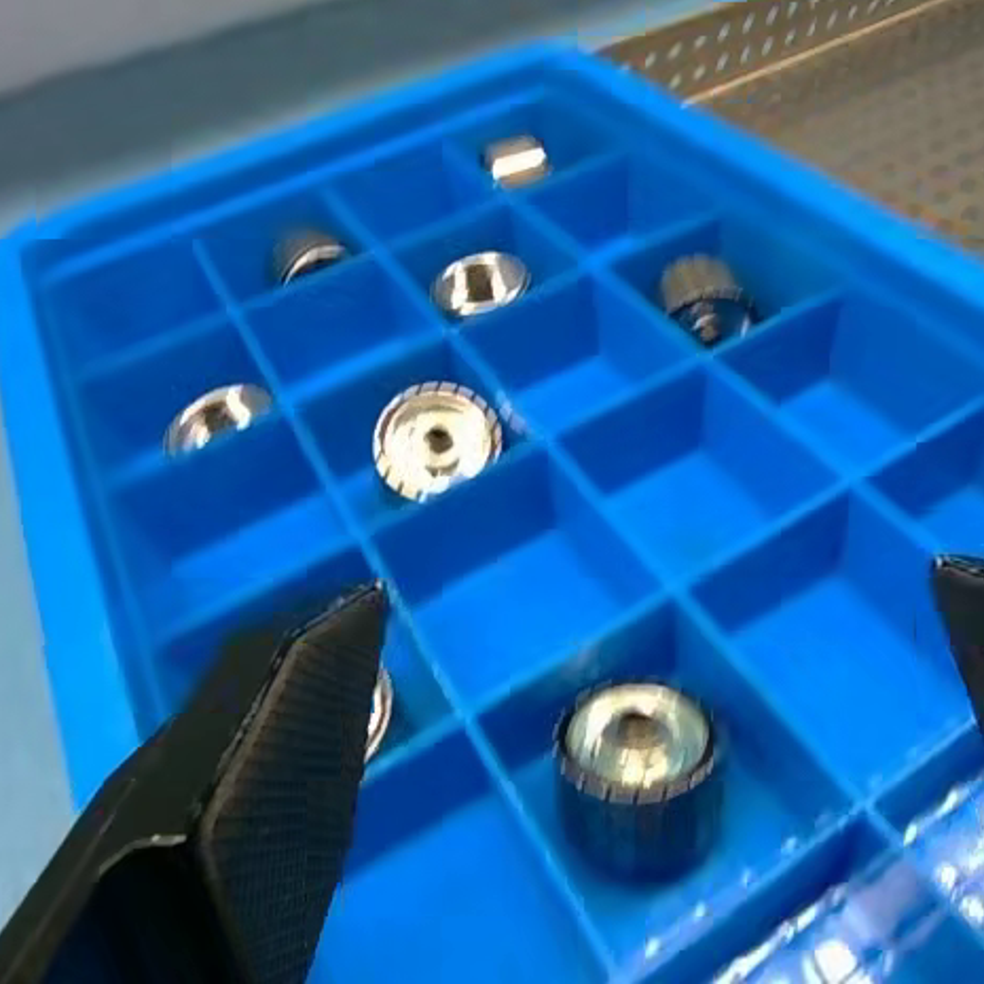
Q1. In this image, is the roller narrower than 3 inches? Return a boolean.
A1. true

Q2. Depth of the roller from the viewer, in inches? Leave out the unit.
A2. 6.7

